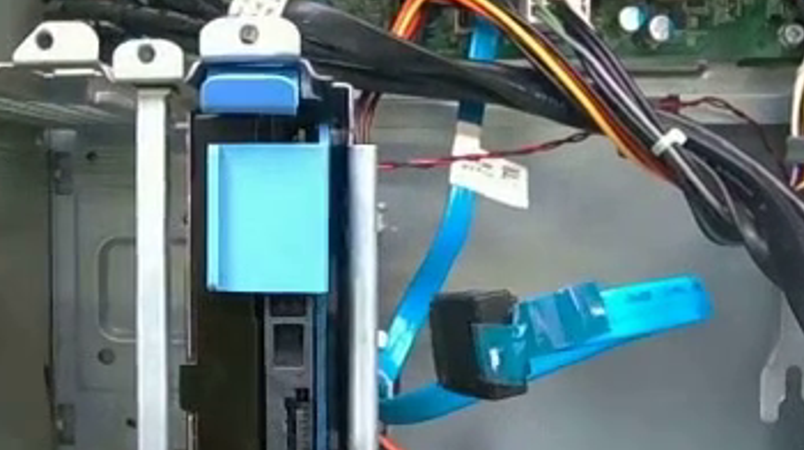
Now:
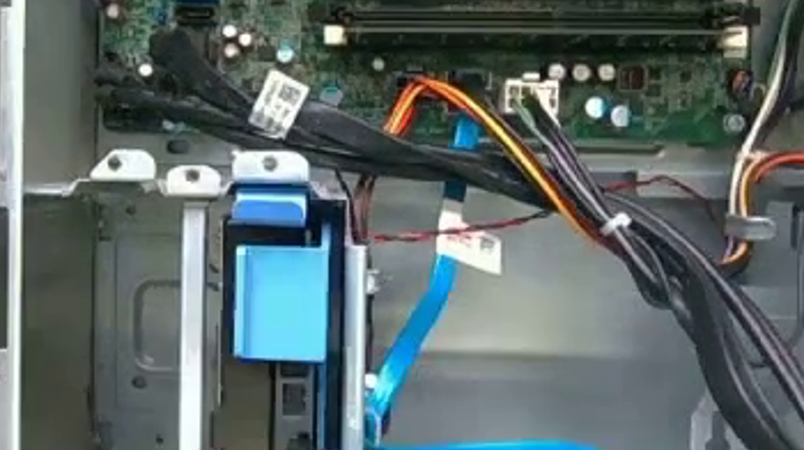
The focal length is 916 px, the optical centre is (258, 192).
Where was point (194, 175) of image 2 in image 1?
[148, 53]
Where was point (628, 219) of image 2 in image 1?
[683, 136]
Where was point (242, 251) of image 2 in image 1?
[215, 151]
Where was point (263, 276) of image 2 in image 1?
[243, 181]
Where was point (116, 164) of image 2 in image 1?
[46, 40]
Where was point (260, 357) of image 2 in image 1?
[243, 288]
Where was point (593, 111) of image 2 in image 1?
[628, 23]
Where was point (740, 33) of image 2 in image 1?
out of view
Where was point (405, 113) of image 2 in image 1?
[411, 22]
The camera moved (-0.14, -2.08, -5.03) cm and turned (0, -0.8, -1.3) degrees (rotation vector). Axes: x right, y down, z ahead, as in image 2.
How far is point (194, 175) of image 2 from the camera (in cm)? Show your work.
Match in image 1: (148, 53)
Lens distortion: small
Without the rotation = (148, 53) rotated by (0, 0.8, 1.3) degrees = (164, 51)
Shift in y = 51 - 175 = -124 px
Pixels from centre = 51 - 192 = -141 px
Depth = (focal length * move down - pixels from centre * move ahead) / shift = (916 * (-2.08) - (-141) * (-5.03)) / (-124) = (-1905.28 - 709.23) / (-124) = -2614.51 / (-124) = 21.1 cm
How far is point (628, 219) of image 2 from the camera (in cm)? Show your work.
Match in image 1: (683, 136)
Lens distortion: small
Without the rotation = (683, 136) rotated by (0, 0.8, 1.3) degrees = (700, 145)
Shift in y = 145 - 219 = -74 px
Pixels from centre = 145 - 192 = -47 px
Depth = (focal length * move down - pixels from centre * move ahead) / shift = (916 * (-2.08) - (-47) * (-5.03)) / (-74) = (-1905.28 - 236.41) / (-74) = -2141.69 / (-74) = 28.9 cm
